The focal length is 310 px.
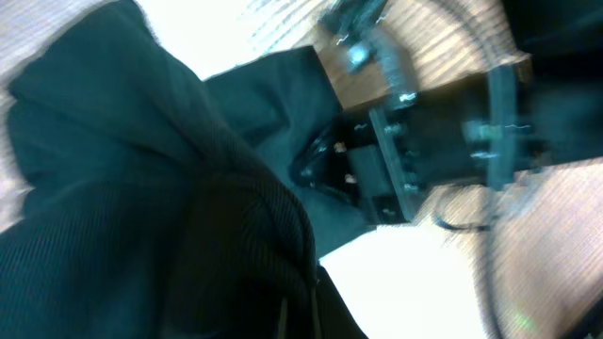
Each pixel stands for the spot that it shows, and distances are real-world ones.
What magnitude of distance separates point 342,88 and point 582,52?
163 mm

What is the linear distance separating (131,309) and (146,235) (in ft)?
0.122

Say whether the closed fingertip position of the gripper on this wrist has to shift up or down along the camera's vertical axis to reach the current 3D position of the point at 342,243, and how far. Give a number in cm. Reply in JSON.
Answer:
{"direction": "down", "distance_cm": 3.0}

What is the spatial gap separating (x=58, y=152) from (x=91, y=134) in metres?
0.026

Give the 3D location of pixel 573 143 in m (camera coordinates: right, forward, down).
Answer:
(0.115, 0.129, -0.011)

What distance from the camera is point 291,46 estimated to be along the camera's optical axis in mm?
249

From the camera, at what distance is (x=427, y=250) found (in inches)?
11.70

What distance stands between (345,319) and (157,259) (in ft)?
0.439

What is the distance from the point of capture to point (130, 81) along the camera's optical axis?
0.201 meters

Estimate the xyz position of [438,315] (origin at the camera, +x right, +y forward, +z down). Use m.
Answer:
(0.137, 0.307, 0.148)

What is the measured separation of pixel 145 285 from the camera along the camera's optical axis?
159 millimetres

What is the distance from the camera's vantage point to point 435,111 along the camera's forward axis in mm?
154

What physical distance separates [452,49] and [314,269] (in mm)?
281

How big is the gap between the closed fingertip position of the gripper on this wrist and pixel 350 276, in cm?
19.9

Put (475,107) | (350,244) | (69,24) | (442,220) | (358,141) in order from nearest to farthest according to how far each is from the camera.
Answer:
(475,107), (358,141), (69,24), (350,244), (442,220)

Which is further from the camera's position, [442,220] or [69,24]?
[442,220]

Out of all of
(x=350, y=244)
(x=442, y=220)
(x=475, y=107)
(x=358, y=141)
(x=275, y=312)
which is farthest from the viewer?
(x=442, y=220)

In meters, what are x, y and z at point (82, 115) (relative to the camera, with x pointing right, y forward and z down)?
(-0.144, 0.198, -0.036)

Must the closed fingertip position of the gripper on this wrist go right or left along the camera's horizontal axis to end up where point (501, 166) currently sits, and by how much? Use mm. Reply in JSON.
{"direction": "right", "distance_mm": 95}

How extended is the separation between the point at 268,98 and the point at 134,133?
0.095 m

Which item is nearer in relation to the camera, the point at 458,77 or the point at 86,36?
the point at 86,36

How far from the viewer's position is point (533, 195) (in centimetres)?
32.4

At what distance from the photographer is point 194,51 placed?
0.761ft

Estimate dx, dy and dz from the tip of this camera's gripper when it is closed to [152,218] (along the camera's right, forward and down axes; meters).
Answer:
(-0.083, 0.074, -0.006)

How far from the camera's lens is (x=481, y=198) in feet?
1.010

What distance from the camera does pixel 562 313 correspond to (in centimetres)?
34.8

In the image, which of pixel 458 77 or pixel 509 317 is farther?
pixel 509 317
